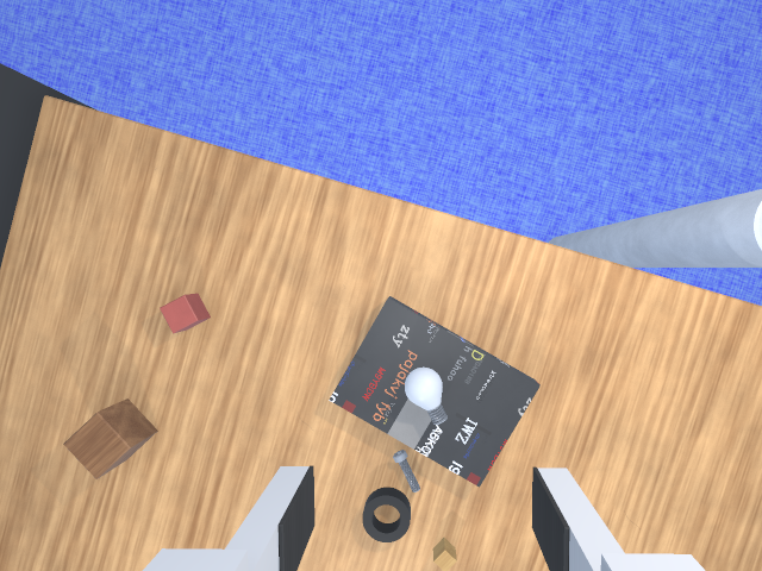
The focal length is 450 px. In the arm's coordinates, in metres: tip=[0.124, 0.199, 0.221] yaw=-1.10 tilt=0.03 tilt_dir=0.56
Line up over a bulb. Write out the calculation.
Bulb: at (426, 393)
Where the gripper would land: (422, 343)
Offset right in the picture ≈ 0.003 m
Offset up in the picture ≈ -0.042 m
Picture right, in the arm's axes = (cos(yaw), sin(yaw)) = (cos(-1.10), sin(-1.10)) = (0.454, -0.891)
Picture up, in the arm's axes = (-sin(yaw), cos(yaw)) = (0.891, 0.454)
Move = offset right × picture right + offset up × picture up = 0.003 × (0.454, -0.891) + (-0.042) × (0.891, 0.454) = (-0.036, -0.022) m
New position = tip + move = (0.124, 0.199) + (-0.036, -0.022) = (0.088, 0.177) m
Length of the move = √((-0.036)² + (-0.022)²) = 0.042 m
Lined up to begin with (within 0.02 m)? 0.042 ≥ 0.02, so no
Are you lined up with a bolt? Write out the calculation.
Bolt: at (406, 469)
Where the gripper would land: (422, 343)
Offset right in the picture ≈ -0.019 m
Offset up in the picture ≈ -0.143 m
Picture right, in the arm's axes = (cos(yaw), sin(yaw)) = (cos(-1.10), sin(-1.10)) = (0.454, -0.891)
Picture up, in the arm's axes = (-sin(yaw), cos(yaw)) = (0.891, 0.454)
Move = offset right × picture right + offset up × picture up = -0.019 × (0.454, -0.891) + (-0.143) × (0.891, 0.454) = (-0.136, -0.048) m
New position = tip + move = (0.124, 0.199) + (-0.136, -0.048) = (-0.012, 0.151) m
Length of the move = √((-0.136)² + (-0.048)²) = 0.144 m
Lined up (within 0.02 m)? 0.144 ≥ 0.02, so no
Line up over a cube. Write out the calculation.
Cube: at (110, 438)
Where the gripper would land: (422, 343)
Offset right in the picture ≈ -0.323 m
Offset up in the picture ≈ -0.095 m
Picture right, in the arm's axes = (cos(yaw), sin(yaw)) = (cos(-1.10), sin(-1.10)) = (0.454, -0.891)
Picture up, in the arm's axes = (-sin(yaw), cos(yaw)) = (0.891, 0.454)
Move = offset right × picture right + offset up × picture up = -0.323 × (0.454, -0.891) + (-0.095) × (0.891, 0.454) = (-0.231, 0.245) m
New position = tip + move = (0.124, 0.199) + (-0.231, 0.245) = (-0.107, 0.444) m
Length of the move = √((-0.231)² + 0.245²) = 0.337 m
Lined up to begin with (within 0.02 m)? 0.337 ≥ 0.02, so no
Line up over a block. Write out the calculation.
Block: at (444, 554)
Where the gripper would land: (422, 343)
Offset right in the picture ≈ 0.022 m
Offset up in the picture ≈ -0.231 m
Picture right, in the arm's axes = (cos(yaw), sin(yaw)) = (cos(-1.10), sin(-1.10)) = (0.454, -0.891)
Picture up, in the arm's axes = (-sin(yaw), cos(yaw)) = (0.891, 0.454)
Move = offset right × picture right + offset up × picture up = 0.022 × (0.454, -0.891) + (-0.231) × (0.891, 0.454) = (-0.196, -0.124) m
New position = tip + move = (0.124, 0.199) + (-0.196, -0.124) = (-0.072, 0.075) m
Length of the move = √((-0.196)² + (-0.124)²) = 0.232 m
Lined up to begin with (within 0.02 m)? 0.232 ≥ 0.02, so no
